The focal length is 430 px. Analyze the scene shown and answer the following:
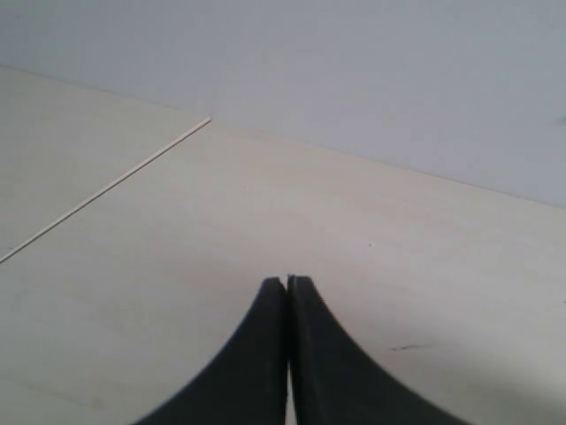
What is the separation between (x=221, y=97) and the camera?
705 mm

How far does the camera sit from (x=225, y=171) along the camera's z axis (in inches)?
23.52

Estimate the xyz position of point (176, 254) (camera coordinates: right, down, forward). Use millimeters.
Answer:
(-105, 62, 437)

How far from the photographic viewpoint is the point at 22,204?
0.477 metres

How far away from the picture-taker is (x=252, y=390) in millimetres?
67

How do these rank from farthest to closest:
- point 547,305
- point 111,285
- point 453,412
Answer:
point 547,305 > point 111,285 > point 453,412

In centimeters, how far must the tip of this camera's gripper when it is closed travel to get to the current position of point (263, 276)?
30.9

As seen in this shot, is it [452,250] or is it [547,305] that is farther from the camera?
[452,250]

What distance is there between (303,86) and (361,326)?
0.380 meters

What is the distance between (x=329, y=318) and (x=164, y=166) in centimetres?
52.8

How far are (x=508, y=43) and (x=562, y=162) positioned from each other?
0.177 meters

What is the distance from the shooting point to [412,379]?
1.130 feet

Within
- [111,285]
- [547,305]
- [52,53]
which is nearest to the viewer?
[111,285]

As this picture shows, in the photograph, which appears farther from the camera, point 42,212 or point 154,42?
point 154,42

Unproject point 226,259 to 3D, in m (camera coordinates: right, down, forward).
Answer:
(-0.055, 0.068, 0.440)

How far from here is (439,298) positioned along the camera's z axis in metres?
0.428

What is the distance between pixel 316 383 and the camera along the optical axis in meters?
0.069

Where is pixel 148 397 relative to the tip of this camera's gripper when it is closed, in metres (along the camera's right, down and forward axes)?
(-0.094, 0.110, 0.185)

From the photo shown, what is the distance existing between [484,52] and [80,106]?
610 millimetres

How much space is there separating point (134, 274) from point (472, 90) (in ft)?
1.525

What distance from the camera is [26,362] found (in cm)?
31.7

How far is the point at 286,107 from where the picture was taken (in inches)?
26.51

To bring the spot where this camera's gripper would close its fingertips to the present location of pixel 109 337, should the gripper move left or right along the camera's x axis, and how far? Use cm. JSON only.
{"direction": "left", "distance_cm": 13.7}

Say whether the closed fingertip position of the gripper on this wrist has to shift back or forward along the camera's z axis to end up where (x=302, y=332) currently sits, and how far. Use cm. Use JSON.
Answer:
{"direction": "back", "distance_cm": 3.3}

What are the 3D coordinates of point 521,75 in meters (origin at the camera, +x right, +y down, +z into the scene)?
(0.293, -0.143, 0.538)

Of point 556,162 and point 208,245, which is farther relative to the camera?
point 556,162

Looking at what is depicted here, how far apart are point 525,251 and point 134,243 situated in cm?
44.2
